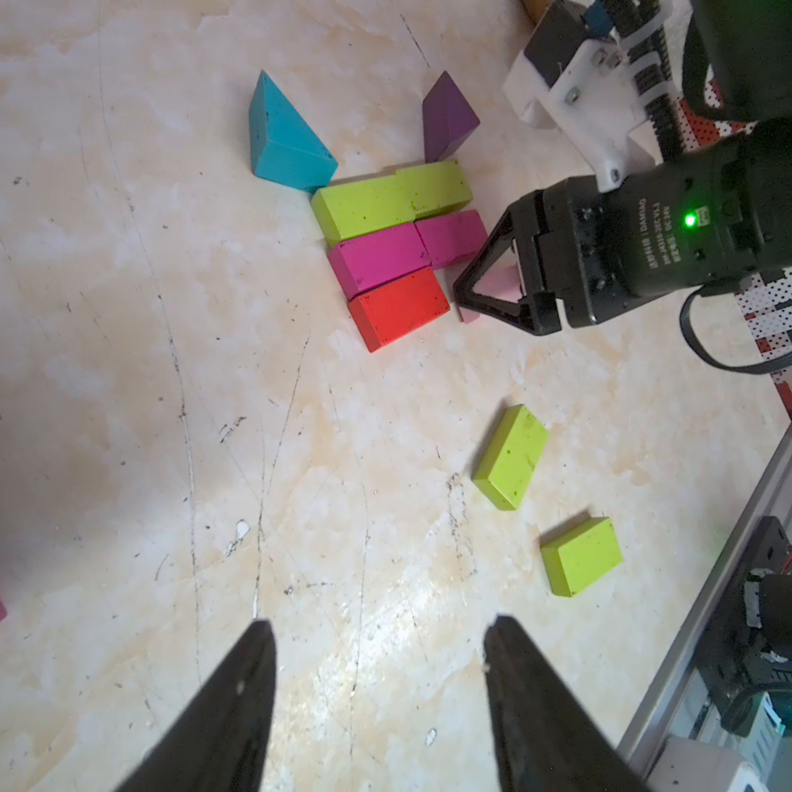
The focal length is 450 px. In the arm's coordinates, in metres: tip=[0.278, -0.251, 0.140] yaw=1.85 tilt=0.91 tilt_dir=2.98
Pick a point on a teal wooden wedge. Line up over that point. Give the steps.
Teal wooden wedge: pixel (288, 136)
Where the gripper would land: (244, 596)
Gap right in the image: about -0.007 m, after correcting for the viewing angle (in raw pixels, the point is right of the landing spot)
Gap up in the image: about 0.209 m
Image right, in the arm's axes = (cos(yaw), sin(yaw)) = (cos(1.85), sin(1.85)) = (-0.276, 0.961)
Image up, in the arm's axes = (-sin(yaw), cos(yaw)) = (-0.961, -0.276)
Move = gap right * image right + gap up * image up = -0.007 * (-0.276, 0.961) + 0.209 * (-0.961, -0.276) = (-0.199, -0.064) m
New position = tip + move = (0.278, -0.251) + (-0.199, -0.064) = (0.079, -0.315) m
Length of the move = sqrt((-0.199)^2 + (-0.064)^2) = 0.209 m
Lined up to begin with (within 0.02 m)? 0.209 >= 0.02, so no
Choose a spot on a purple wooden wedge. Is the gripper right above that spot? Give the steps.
Purple wooden wedge: pixel (449, 117)
Where the gripper would land: (244, 596)
Gap right in the image: about 0.102 m
Gap up in the image: about 0.281 m
Image right, in the arm's axes = (cos(yaw), sin(yaw)) = (cos(1.85), sin(1.85)) = (-0.276, 0.961)
Image up, in the arm's axes = (-sin(yaw), cos(yaw)) = (-0.961, -0.276)
Move = gap right * image right + gap up * image up = 0.102 * (-0.276, 0.961) + 0.281 * (-0.961, -0.276) = (-0.298, 0.020) m
New position = tip + move = (0.278, -0.251) + (-0.298, 0.020) = (-0.020, -0.231) m
Length of the move = sqrt((-0.298)^2 + 0.020^2) = 0.299 m
Lined up (within 0.02 m)? 0.299 >= 0.02, so no
